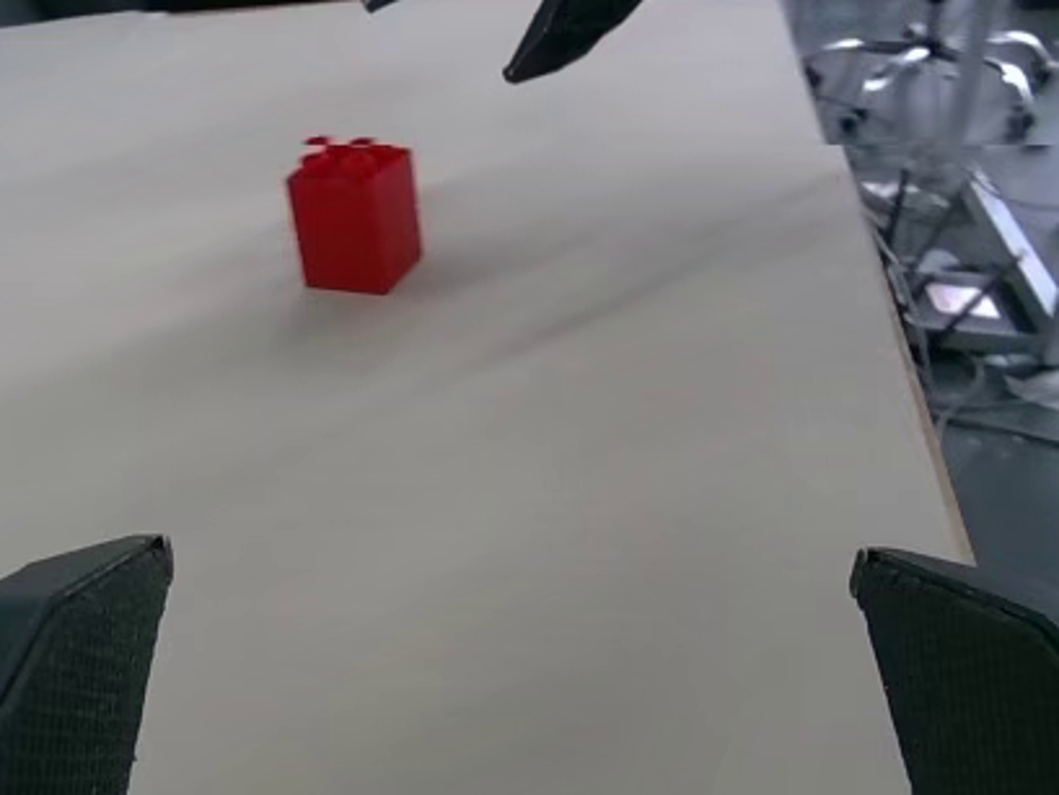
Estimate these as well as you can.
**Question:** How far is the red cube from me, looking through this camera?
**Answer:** 31.9 cm

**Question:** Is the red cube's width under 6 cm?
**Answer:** Yes

